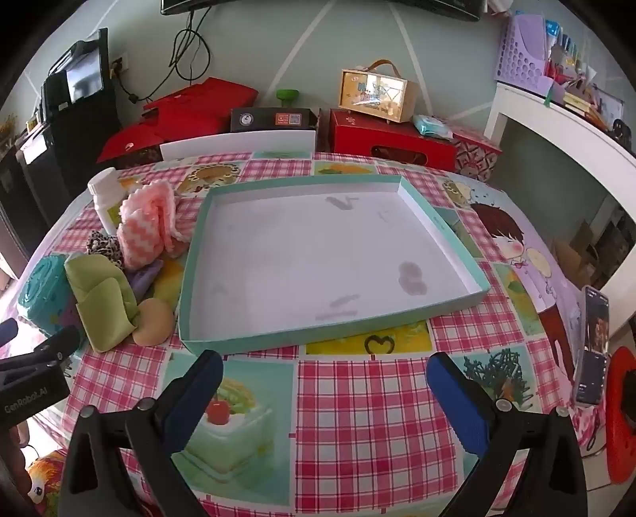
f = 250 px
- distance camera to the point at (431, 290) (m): 0.241
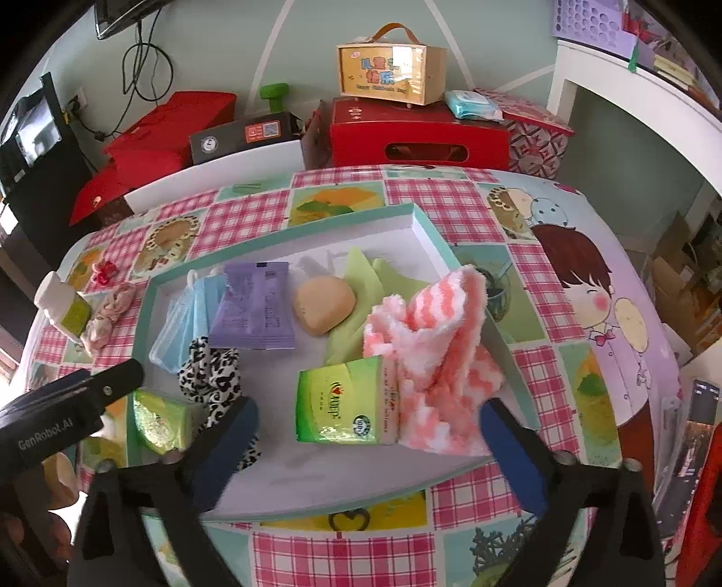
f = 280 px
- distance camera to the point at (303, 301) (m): 0.211
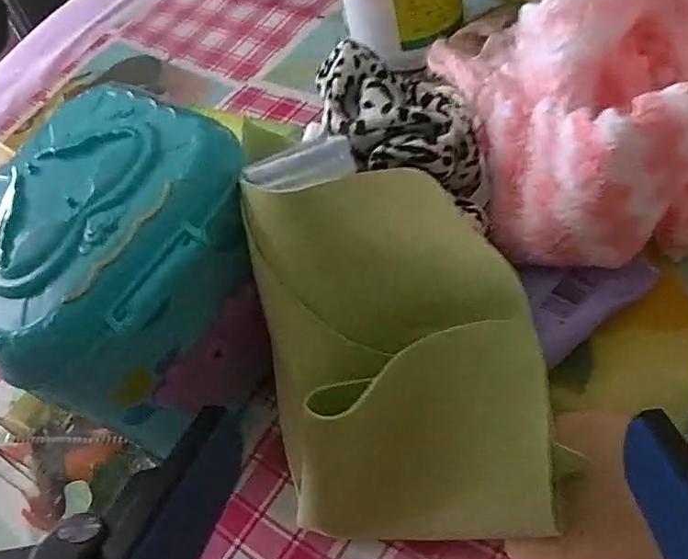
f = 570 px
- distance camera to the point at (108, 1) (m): 0.366
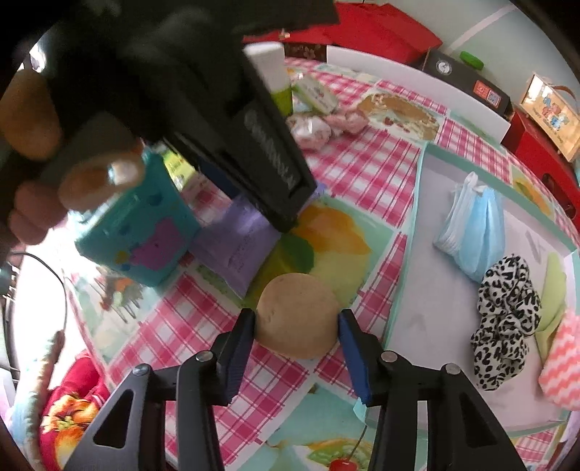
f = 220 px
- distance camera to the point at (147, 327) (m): 0.145
